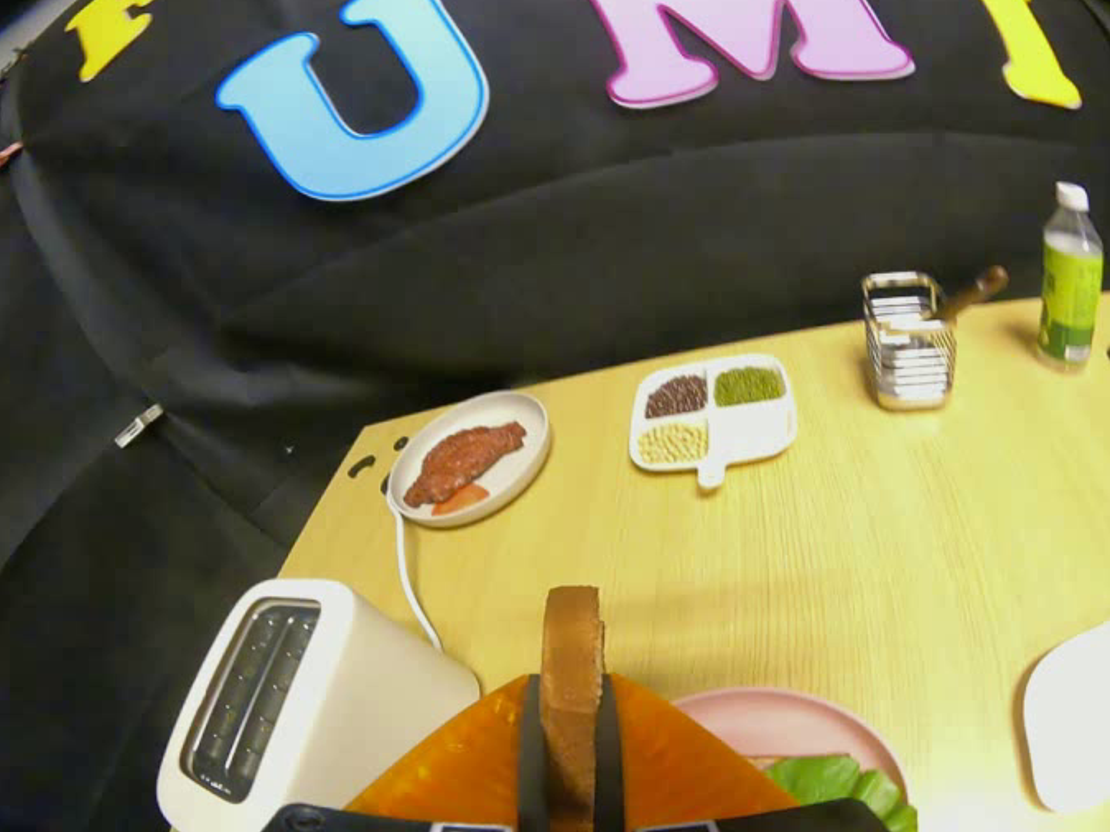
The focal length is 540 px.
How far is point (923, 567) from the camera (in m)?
0.30
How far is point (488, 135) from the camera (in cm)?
46.9
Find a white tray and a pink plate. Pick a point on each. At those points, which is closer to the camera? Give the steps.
White tray: at (750, 427), depth ≈ 45.9 cm
Pink plate: at (764, 719), depth ≈ 26.7 cm
Depths: 26.7 < 45.9
Closer to the camera: pink plate
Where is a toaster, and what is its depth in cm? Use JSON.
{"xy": [325, 686], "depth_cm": 21.0}
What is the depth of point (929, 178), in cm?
42.5
